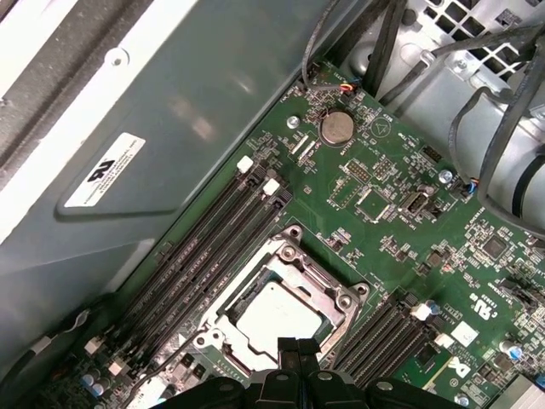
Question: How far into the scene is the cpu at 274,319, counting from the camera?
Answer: 0.208 meters

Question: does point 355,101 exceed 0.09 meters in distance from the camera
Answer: Yep

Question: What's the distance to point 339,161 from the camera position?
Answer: 0.213 meters

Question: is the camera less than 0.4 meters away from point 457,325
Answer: Yep

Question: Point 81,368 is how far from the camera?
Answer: 0.225 meters

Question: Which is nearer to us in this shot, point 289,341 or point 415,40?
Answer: Point 289,341

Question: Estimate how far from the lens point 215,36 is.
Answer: 0.105 meters

